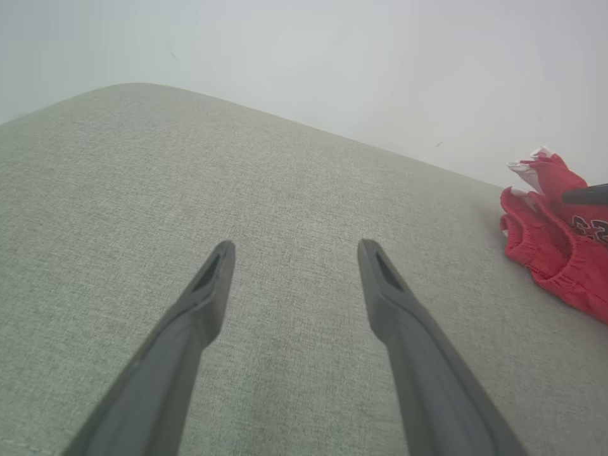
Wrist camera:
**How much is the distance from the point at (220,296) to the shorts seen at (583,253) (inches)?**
12.6

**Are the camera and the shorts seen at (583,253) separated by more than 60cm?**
No.

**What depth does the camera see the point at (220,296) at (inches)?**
3.5

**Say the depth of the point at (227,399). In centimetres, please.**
15.8

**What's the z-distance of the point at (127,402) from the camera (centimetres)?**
5.6

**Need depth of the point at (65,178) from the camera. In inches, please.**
9.5

